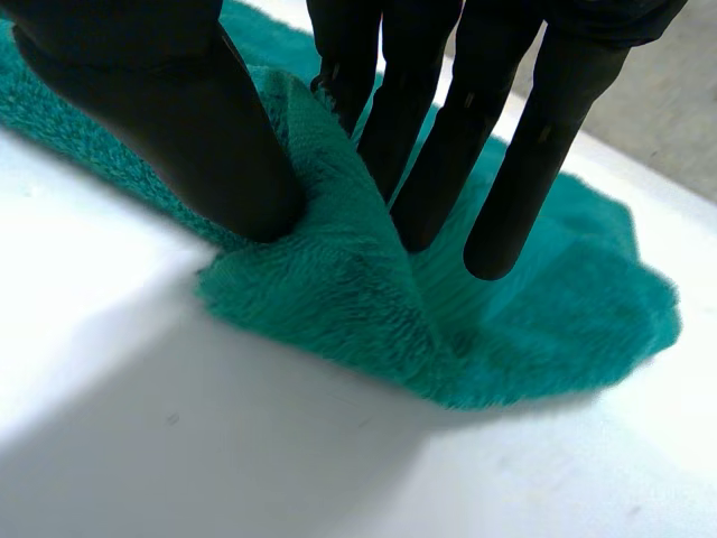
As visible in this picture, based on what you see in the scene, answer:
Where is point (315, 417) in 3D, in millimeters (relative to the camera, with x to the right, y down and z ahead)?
(-10, 39, 114)

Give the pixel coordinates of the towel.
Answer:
(348, 258)

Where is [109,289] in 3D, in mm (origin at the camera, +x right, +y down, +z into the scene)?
(-67, 7, 119)

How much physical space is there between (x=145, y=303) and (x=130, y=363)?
19 mm

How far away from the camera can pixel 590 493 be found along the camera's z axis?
0.13 metres

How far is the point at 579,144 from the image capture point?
1.759 ft

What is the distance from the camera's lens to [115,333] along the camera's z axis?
0.366 feet

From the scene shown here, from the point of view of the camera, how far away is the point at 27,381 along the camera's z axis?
0.10 m

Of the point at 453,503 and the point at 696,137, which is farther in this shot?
the point at 696,137

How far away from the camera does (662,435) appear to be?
0.542 feet

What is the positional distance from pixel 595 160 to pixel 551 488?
0.46 m

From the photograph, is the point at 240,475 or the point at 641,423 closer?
the point at 240,475

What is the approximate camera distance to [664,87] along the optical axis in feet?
1.79

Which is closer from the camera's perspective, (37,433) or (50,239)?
(37,433)

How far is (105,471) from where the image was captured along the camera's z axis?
9.1 cm

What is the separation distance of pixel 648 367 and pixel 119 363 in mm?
212

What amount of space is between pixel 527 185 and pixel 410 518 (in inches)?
3.51

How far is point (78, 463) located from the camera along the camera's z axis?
0.09m
